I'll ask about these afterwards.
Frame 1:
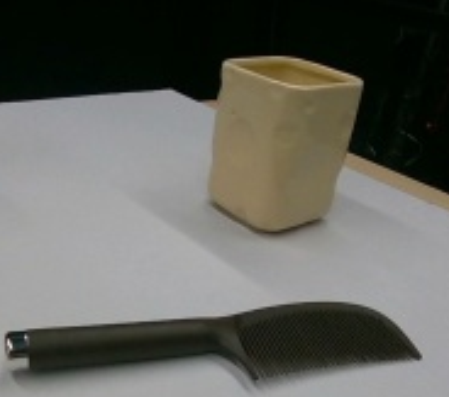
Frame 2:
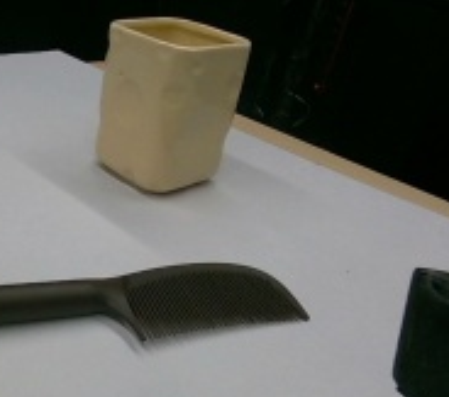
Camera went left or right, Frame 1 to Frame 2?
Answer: right
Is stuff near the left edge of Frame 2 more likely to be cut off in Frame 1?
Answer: no
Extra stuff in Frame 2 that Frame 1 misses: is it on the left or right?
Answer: right
